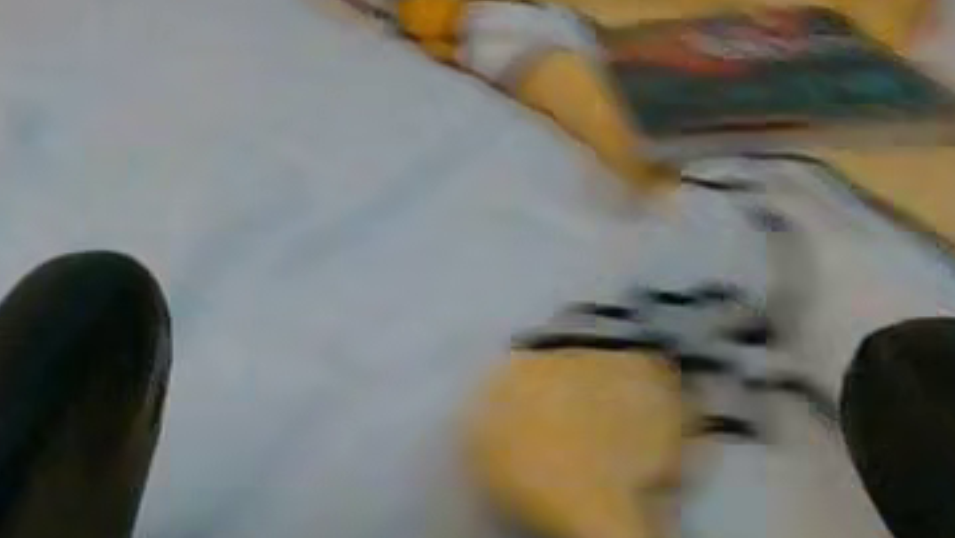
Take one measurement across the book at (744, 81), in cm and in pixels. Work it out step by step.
Physical size ~ 13.3 cm
Edges: (620, 92), (914, 66)
Apparent size = sqrt((914 - 620)**2 + (92 - 66)**2) = 295 px
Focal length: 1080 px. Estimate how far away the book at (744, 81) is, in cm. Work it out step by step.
Distance = focal length * physical size / apparent size = 1080 * 13.3 / 295 = 48.7 cm
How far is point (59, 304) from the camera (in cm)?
8.9
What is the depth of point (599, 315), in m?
0.361
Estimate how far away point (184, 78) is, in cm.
58.7
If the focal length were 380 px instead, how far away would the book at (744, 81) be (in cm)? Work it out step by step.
Distance = focal length * physical size / apparent size = 380 * 13.3 / 295 = 17.1 cm
